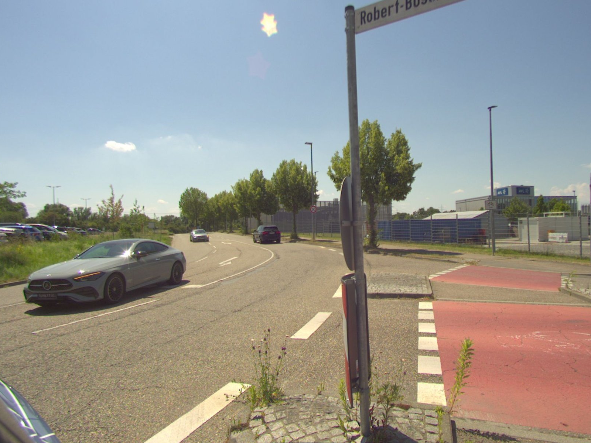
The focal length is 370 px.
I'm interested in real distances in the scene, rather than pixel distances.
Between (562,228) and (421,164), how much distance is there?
34.9m

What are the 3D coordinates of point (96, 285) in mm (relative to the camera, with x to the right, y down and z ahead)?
(-4323, 1345, 8211)

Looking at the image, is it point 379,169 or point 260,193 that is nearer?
point 379,169

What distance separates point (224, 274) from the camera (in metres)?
14.0

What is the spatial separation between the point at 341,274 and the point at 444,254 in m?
9.70

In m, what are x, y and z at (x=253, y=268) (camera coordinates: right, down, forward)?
(-1.75, 1.90, 15.39)

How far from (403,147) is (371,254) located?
6167mm

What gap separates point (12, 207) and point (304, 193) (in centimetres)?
2261

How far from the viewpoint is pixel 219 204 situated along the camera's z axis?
7890cm

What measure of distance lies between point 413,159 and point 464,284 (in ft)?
40.4

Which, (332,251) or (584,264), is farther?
(332,251)

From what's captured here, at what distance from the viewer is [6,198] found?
1611cm

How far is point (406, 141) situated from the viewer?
2111cm

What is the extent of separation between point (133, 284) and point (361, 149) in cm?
1407

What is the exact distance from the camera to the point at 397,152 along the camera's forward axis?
831 inches

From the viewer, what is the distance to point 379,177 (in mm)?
21427

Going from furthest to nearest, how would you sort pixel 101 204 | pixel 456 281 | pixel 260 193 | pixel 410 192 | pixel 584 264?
pixel 260 193, pixel 101 204, pixel 410 192, pixel 584 264, pixel 456 281

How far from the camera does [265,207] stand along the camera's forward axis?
50.0 meters

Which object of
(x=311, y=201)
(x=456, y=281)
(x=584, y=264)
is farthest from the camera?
(x=311, y=201)

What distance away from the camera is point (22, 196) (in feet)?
52.4

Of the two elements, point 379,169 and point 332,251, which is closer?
point 379,169

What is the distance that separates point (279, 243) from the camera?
33041 millimetres

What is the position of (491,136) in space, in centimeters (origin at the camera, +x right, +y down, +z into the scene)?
(1037, -437, 1908)
